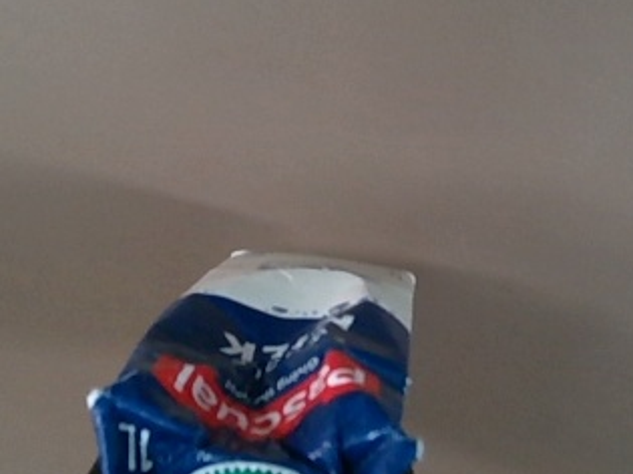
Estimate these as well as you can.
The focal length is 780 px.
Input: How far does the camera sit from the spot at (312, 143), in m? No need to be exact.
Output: 0.39
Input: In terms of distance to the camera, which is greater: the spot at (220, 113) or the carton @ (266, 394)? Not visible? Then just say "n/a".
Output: spot at (220, 113)
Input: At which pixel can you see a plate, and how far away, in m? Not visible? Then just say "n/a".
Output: n/a
